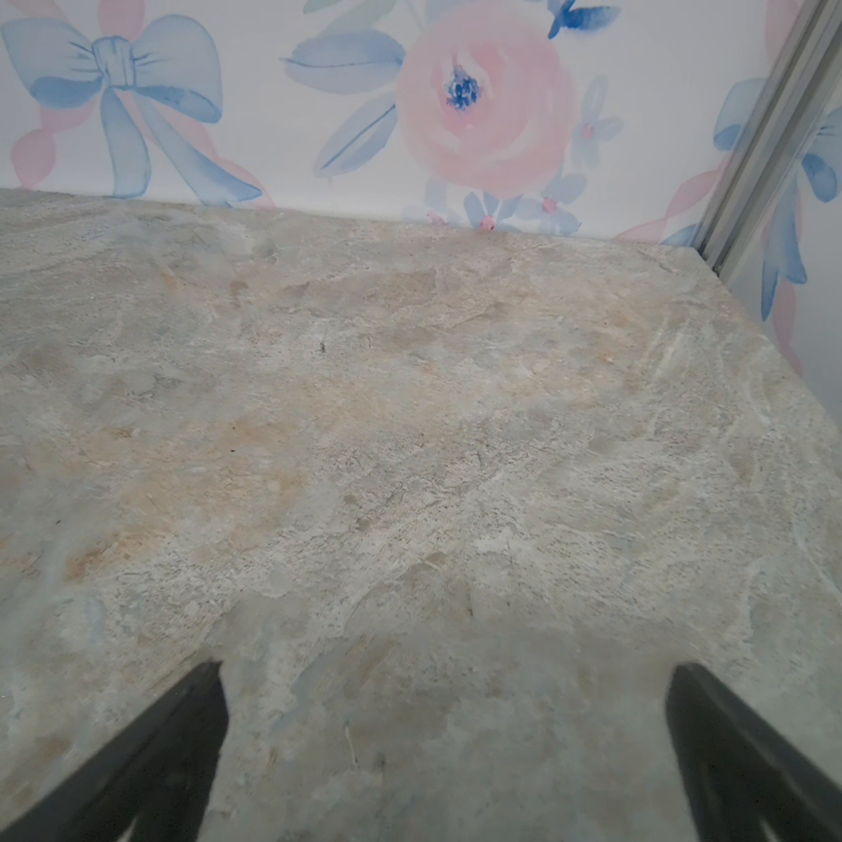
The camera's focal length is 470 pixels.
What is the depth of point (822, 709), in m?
0.178
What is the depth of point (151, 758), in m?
0.072
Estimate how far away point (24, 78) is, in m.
0.344
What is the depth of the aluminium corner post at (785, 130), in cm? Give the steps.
True span ≈ 5.0 cm
Endpoints: (752, 112), (808, 143)
Span in the image = √((808 - 752)² + (143 - 112)²) = 64 px
Distance from the camera = focal length · true span / span in the image = 470 · 5.0 / 64 = 36.7 cm
